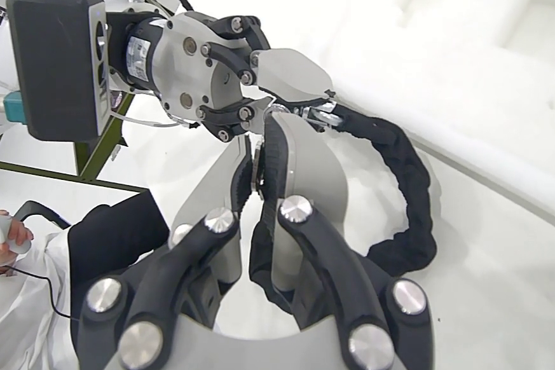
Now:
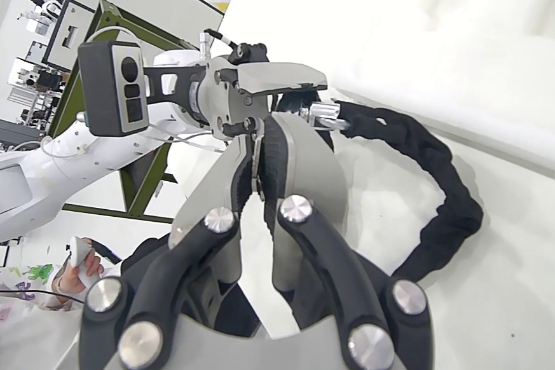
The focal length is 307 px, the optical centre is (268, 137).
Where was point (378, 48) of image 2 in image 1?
[348, 38]
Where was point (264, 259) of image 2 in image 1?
hidden
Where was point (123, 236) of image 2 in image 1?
[74, 201]
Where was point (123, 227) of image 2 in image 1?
[74, 192]
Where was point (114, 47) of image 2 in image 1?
moved
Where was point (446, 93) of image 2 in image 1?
[409, 95]
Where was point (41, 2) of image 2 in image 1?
out of view
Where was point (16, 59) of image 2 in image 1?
out of view
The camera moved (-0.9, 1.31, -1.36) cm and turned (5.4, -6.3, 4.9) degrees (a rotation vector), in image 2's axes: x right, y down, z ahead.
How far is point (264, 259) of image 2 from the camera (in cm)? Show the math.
Same point in image 1: hidden, so can't triangulate
Depth by eye ≈ 37.7 cm
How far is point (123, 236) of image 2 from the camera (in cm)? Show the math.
Same point in image 1: (74, 201)
Lens distortion: small
With the camera's turn undone = (74, 201) rotated by (-5.4, 6.3, -4.9) degrees = (121, 242)
Shift in y = 242 - 236 = 6 px, too small to triangulate
Depth by eye ≈ 245.8 cm
